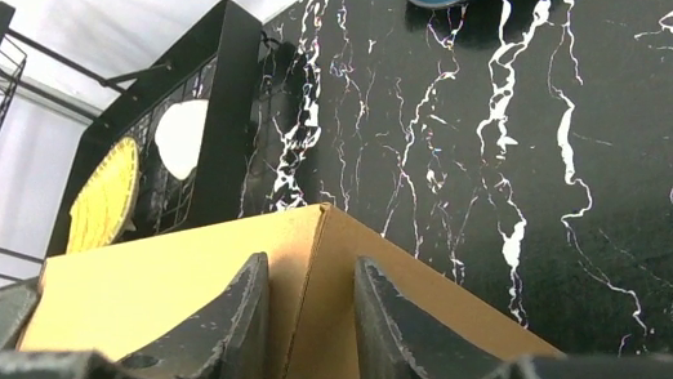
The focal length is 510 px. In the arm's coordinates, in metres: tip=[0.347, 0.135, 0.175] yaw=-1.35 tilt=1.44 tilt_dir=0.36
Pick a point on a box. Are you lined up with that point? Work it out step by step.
Box: at (115, 297)
Spot straight below the gripper: (314, 268)
Gap right in the image ≈ -0.114 m
Gap up in the image ≈ 0.015 m, after correcting for the viewing angle (in raw pixels, the point is below the landing spot)
Image right, in the arm's axes = (cos(yaw), sin(yaw)) = (cos(-1.35), sin(-1.35)) = (0.219, -0.976)
Image up, in the arm's axes = (-sin(yaw), cos(yaw)) = (0.976, 0.219)
Move = gap right × image right + gap up × image up = -0.114 × (0.219, -0.976) + 0.015 × (0.976, 0.219) = (-0.010, 0.115) m
Goal = tip + move = (0.347, 0.135) + (-0.010, 0.115) = (0.337, 0.250) m
Distance to move = √((-0.010)² + 0.115²) = 0.115 m
Lined up (within 0.02 m)? 0.115 ≥ 0.02, so no
